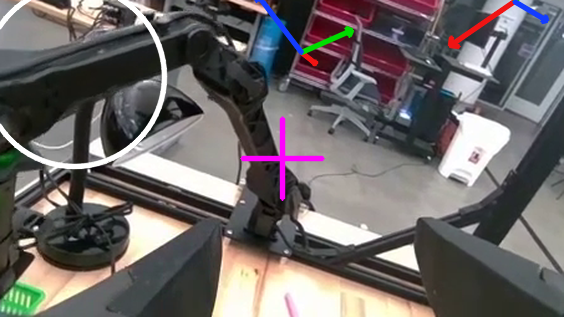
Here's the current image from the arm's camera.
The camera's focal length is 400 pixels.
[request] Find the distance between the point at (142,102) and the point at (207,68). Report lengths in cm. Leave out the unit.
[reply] 10.0
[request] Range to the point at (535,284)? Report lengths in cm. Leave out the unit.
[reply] 6.7
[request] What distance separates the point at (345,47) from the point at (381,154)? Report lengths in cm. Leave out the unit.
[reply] 132.1
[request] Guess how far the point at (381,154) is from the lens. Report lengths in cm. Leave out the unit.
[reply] 389.7
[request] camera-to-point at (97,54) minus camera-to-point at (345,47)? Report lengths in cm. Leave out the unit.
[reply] -410.6
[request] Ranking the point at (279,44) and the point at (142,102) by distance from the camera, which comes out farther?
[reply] point at (279,44)
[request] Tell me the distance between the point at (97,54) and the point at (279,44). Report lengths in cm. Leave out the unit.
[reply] 428.2
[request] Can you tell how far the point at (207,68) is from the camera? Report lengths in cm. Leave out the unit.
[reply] 41.5
